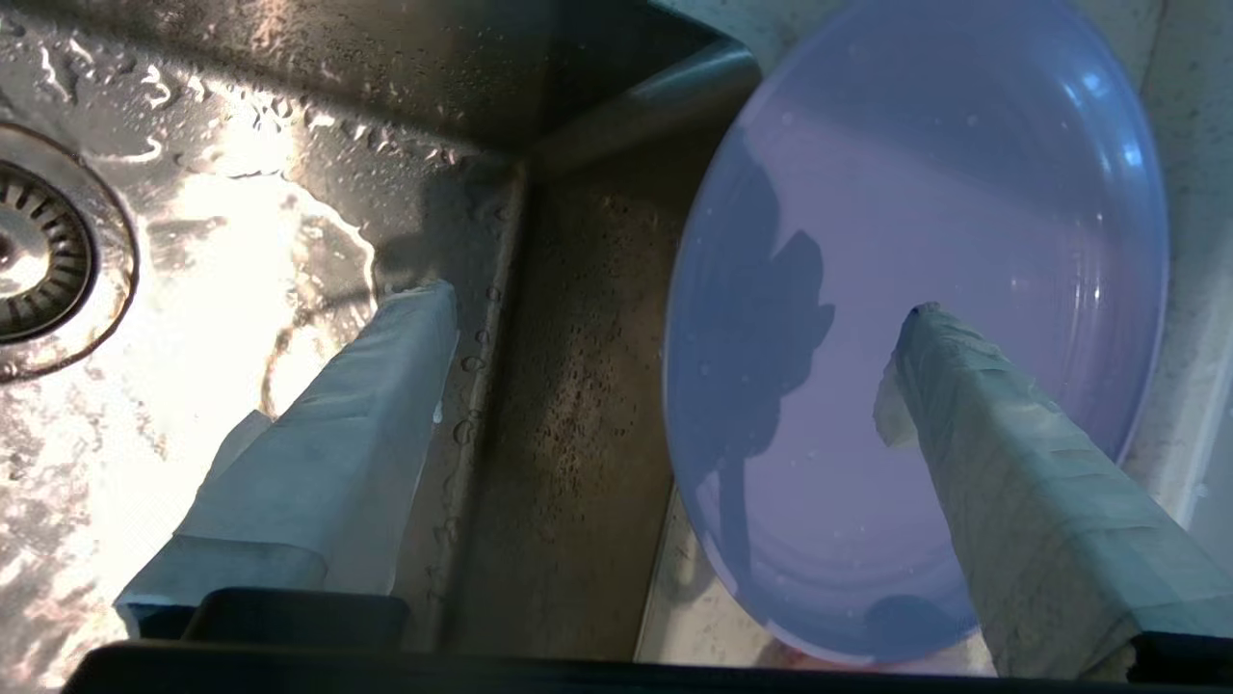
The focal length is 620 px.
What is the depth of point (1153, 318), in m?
0.216
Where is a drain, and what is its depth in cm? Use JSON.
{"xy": [44, 237], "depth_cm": 29.6}
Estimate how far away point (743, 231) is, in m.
0.156
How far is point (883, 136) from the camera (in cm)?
17.4
